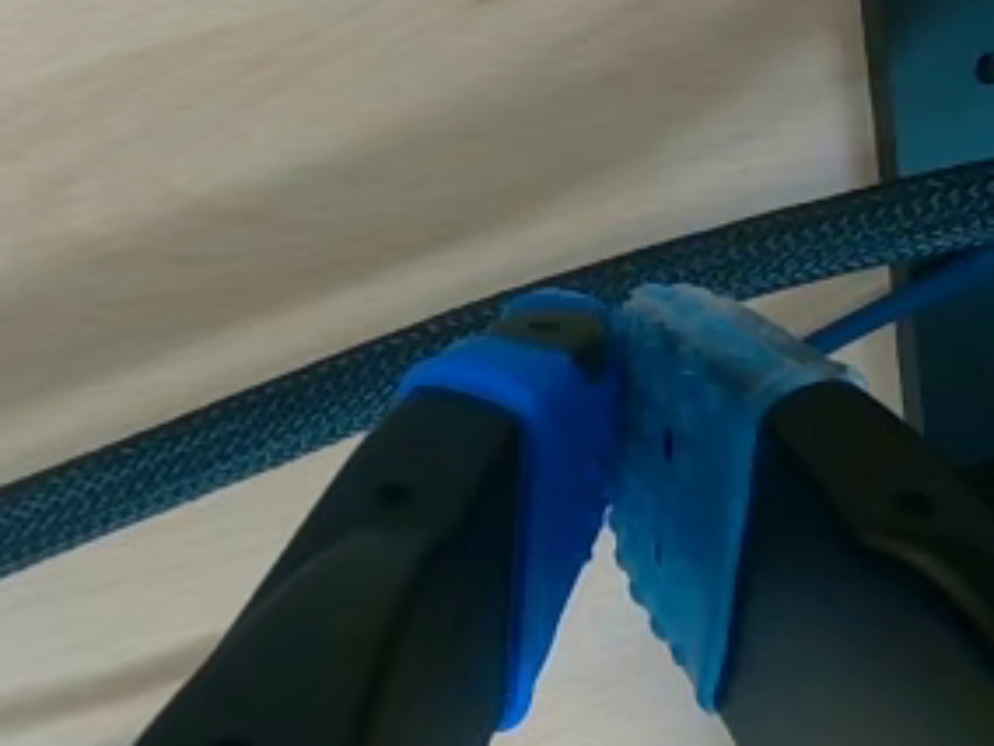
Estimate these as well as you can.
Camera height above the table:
23.1 centimetres
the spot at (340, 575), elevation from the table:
15.9 centimetres
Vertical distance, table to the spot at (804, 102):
0.0 centimetres
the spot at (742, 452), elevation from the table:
14.5 centimetres
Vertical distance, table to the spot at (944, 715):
17.2 centimetres
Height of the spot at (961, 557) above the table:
16.7 centimetres
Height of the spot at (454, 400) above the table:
13.7 centimetres
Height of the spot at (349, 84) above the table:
0.0 centimetres
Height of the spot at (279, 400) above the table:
2.5 centimetres
